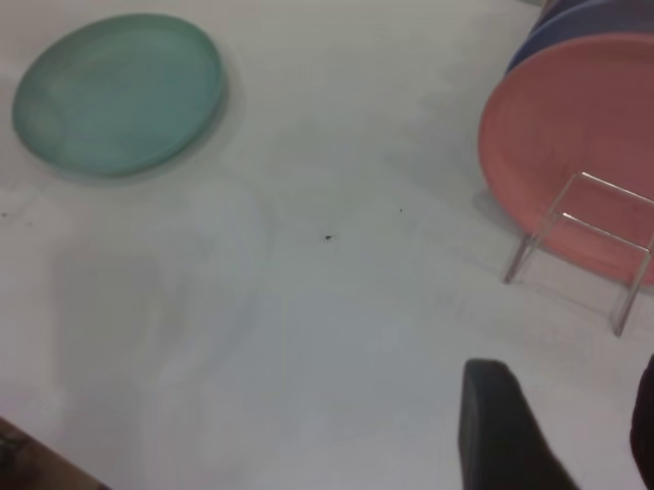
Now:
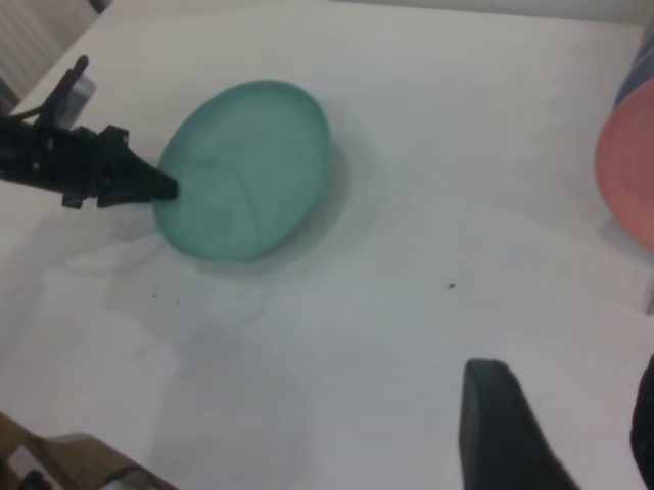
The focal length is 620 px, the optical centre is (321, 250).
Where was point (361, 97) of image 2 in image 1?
[260, 30]
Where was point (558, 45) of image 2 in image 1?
[461, 13]
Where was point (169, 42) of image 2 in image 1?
out of view
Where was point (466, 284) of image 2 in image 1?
[342, 237]
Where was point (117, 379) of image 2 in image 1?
out of view
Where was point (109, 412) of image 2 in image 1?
out of view
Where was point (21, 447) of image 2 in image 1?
out of view
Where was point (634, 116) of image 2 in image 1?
[523, 88]
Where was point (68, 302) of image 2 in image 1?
out of view
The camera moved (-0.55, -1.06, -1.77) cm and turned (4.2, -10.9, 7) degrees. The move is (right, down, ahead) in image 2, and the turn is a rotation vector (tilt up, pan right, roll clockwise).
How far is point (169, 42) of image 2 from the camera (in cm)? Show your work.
Same point in image 1: out of view, so can't triangulate
Depth: about 87.4 cm
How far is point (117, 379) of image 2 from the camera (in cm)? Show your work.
Same point in image 1: out of view, so can't triangulate
Depth: about 58.5 cm
